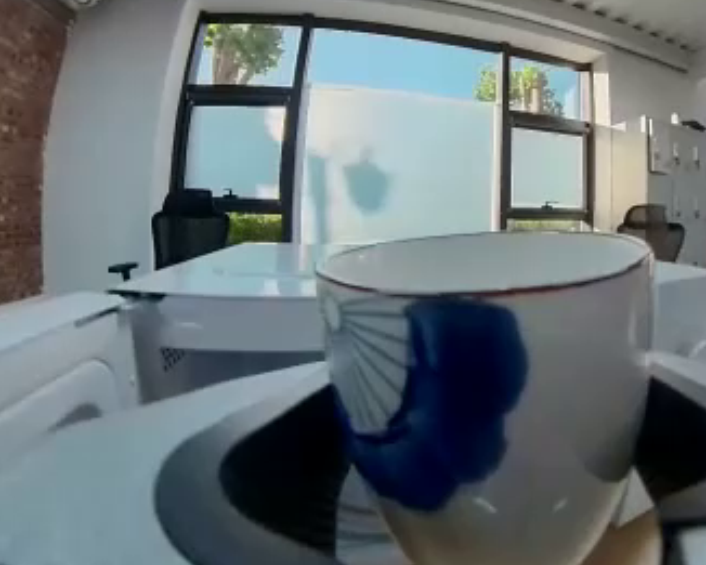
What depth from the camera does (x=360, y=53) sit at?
7.360 ft

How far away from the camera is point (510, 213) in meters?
2.383

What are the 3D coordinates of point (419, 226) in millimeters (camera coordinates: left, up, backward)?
(-494, 428, -2482)

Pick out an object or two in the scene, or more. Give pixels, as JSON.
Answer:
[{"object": "cup", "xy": [486, 390]}]

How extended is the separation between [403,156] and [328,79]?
33.98 inches

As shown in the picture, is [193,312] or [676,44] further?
[676,44]

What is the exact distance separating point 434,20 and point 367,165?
1277 mm

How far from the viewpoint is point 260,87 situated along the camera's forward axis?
231.8 centimetres

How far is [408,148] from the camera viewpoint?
236.9cm

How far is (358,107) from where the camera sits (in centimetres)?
233.1

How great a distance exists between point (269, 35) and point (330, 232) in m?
1.653

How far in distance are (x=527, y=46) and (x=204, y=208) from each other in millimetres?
2801

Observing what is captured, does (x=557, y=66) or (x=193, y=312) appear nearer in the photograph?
(x=193, y=312)

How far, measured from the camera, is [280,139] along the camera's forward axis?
7.840 feet

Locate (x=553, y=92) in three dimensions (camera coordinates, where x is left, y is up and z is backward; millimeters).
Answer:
(-1671, 1662, -2151)

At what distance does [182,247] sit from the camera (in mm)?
2038

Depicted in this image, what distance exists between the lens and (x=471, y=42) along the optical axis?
6.956ft
